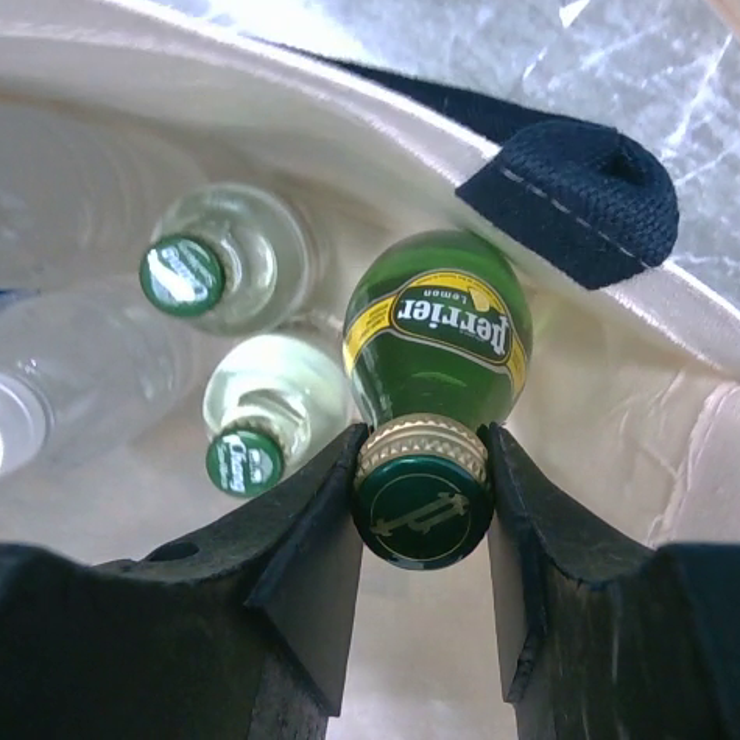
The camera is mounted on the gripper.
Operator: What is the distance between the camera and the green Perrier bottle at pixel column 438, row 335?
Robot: 6.1 inches
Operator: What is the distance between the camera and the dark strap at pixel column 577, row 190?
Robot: 4.5 inches
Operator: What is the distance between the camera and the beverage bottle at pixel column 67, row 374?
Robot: 8.0 inches
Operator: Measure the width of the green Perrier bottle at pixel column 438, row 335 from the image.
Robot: 1.6 inches
